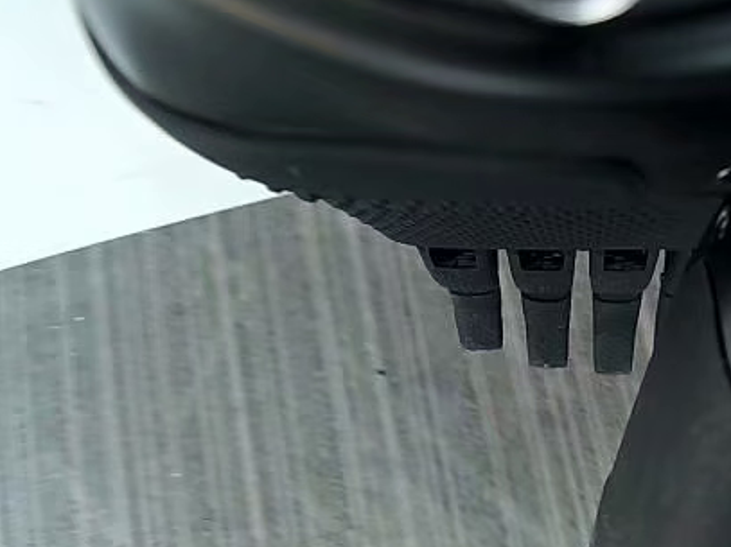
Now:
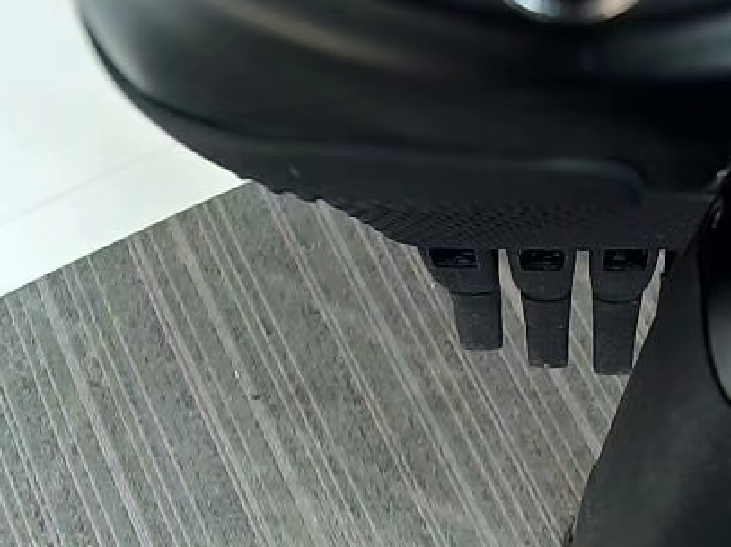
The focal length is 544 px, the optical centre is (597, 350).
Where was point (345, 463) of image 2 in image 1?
[447, 456]
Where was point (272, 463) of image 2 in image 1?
[381, 440]
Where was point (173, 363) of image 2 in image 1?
[313, 322]
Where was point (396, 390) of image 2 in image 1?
[510, 396]
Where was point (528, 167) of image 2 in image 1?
on the gripper
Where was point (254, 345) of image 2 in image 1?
[388, 322]
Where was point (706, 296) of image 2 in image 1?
on the gripper
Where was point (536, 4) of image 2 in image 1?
moved
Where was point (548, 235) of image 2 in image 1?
on the gripper
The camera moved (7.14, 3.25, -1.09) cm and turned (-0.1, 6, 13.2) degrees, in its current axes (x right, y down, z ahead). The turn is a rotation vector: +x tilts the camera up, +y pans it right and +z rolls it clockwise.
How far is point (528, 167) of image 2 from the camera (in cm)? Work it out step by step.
Same point in image 1: it moves with the camera, so can't triangulate
Depth by eye ≈ 6.1 cm
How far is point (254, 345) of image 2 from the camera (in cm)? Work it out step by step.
Same point in image 1: (388, 322)
Lens distortion: small
With the camera's turn undone = (388, 322) rotated by (0.1, -6, -13.2) degrees = (319, 377)
Shift in x = 319 − 254 = 65 px
Pixels from centre = 319 − 597 = -278 px
Depth = (focal length × move right − pixels from centre × move ahead) / shift = (544 × 7.14 − (-278) × (-1.09)) / 65 = (3884.16 − 303.02) / 65 = 3581.14 / 65 = 55.1 cm
